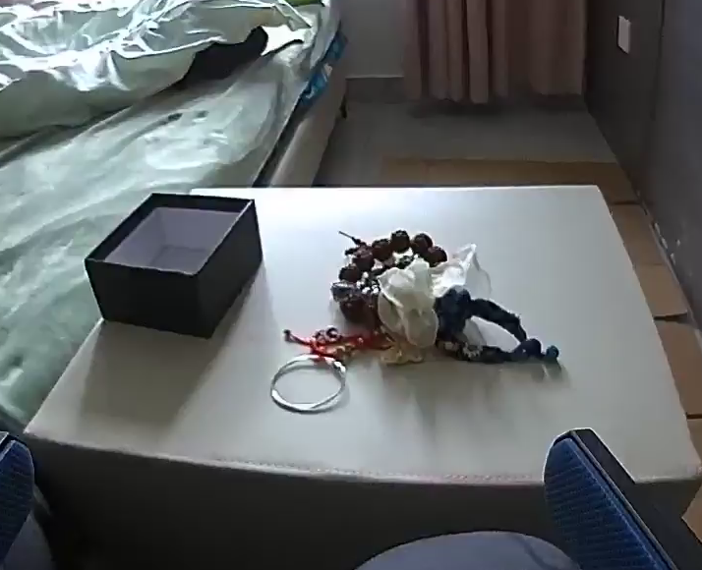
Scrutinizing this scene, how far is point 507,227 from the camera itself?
53.7cm

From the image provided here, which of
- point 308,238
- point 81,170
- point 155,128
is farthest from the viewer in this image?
point 155,128

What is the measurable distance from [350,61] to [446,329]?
1.756 m

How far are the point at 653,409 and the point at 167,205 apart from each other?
426 mm

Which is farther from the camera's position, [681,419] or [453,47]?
[453,47]

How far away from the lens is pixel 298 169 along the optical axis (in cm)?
121.1

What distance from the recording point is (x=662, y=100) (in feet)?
3.901

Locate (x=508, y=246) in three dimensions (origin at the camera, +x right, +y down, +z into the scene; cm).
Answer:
(13.8, -3.3, 51.5)

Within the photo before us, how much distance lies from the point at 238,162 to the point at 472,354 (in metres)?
0.529

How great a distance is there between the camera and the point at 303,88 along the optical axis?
1255 mm

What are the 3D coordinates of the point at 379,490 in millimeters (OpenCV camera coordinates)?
(17, 116, 330)

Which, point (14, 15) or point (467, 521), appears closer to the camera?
point (467, 521)

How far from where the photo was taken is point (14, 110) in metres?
0.871

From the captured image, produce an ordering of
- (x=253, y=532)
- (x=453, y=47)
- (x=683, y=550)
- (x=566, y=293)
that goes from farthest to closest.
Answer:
1. (x=453, y=47)
2. (x=566, y=293)
3. (x=253, y=532)
4. (x=683, y=550)

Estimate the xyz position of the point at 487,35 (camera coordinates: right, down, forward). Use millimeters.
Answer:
(435, -761, 1733)

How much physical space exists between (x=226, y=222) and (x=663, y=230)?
3.541ft

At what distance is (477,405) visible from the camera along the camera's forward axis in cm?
37.3

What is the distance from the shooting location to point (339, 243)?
540 mm

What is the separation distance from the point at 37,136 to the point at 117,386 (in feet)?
2.118

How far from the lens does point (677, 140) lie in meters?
1.113

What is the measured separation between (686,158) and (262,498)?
1105mm

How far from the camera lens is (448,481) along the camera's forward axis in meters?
0.323

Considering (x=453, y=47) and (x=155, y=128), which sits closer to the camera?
(x=155, y=128)
